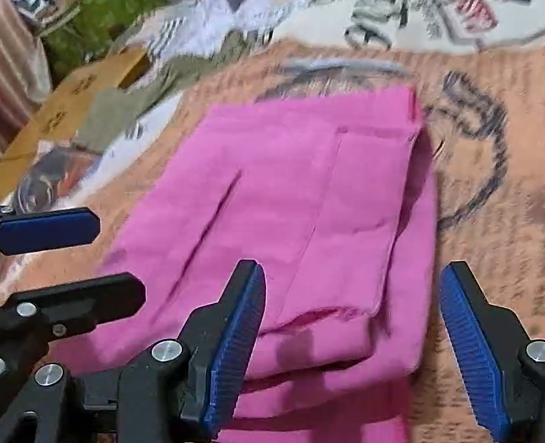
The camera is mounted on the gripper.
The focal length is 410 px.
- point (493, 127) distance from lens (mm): 279
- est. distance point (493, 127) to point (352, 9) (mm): 265
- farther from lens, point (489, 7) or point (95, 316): point (489, 7)
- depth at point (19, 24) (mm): 1533
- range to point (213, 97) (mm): 402
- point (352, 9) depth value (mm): 449
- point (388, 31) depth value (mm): 408
